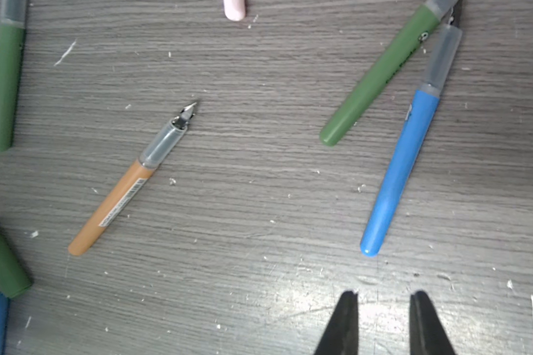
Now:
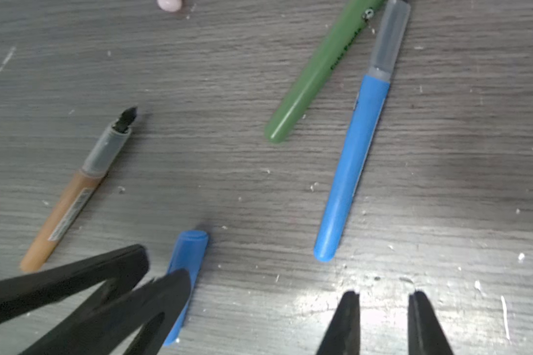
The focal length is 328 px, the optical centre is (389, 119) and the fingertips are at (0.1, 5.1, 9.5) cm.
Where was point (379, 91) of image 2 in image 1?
[430, 105]
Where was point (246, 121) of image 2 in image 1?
[300, 124]
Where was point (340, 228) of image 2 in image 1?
[385, 228]
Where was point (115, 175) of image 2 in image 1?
[167, 167]
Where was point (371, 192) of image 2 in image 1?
[415, 195]
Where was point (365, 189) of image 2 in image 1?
[409, 193]
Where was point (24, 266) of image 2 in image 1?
[71, 250]
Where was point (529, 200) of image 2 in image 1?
out of view
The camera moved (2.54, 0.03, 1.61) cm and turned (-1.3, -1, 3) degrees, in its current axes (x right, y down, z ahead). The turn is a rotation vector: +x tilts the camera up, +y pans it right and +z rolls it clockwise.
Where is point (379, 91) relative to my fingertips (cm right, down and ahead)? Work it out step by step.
In image 1: (430, 105)
Lens distortion: small
With the camera's turn undone = (430, 105) rotated by (1.3, 1, -3) degrees = (435, 95)
Parallax in x = 435 − 379 = 56 px
Pixels from centre = 435 − 389 = 46 px
Depth = (focal length × move right − pixels from centre × move ahead) ÷ parallax = (328 × 2.54 − 46 × 1.61) ÷ 56 = (833.12 − 74.06) ÷ 56 = 759.06 ÷ 56 = 13.6 cm
Right of the camera = (x − centre x) × depth ÷ focal length = (379 − 389) × 13.6 ÷ 328 = -0.4 cm
Down from the camera = (y − centre y) × depth ÷ focal length = (91 − 119) × 13.6 ÷ 328 = -1.2 cm
From the fingertips = (right, down, depth) − fingertips = (-0.4, -1.2, 13.6) − (0.1, 5.1, 9.5) = (-0.5, -6.3, 4.1) cm
If I closed now, would that point be between the fingertips? no
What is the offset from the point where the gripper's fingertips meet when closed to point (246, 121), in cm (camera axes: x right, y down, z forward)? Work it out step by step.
In image 1: (300, 124)
Lens distortion: small
With the camera's turn undone = (300, 124) rotated by (1.3, 1, -3) degrees = (306, 121)
Parallax in x = 306 − 246 = 60 px
Pixels from centre = 306 − 389 = -83 px
Depth = (focal length × move right − pixels from centre × move ahead) ÷ parallax = (328 × 2.54 − (-83) × 1.61) ÷ 60 = (833.12 − (-133.63)) ÷ 60 = 966.75 ÷ 60 = 16.1 cm
Right of the camera = (x − centre x) × depth ÷ focal length = (246 − 389) × 16.1 ÷ 328 = -7.0 cm
Down from the camera = (y − centre y) × depth ÷ focal length = (121 − 119) × 16.1 ÷ 328 = 0.1 cm
From the fingertips = (right, down, depth) − fingertips = (-7.0, 0.1, 16.1) − (0.1, 5.1, 9.5) = (-7.1, -5.0, 6.6) cm
If I closed now, would that point be between the fingertips? no
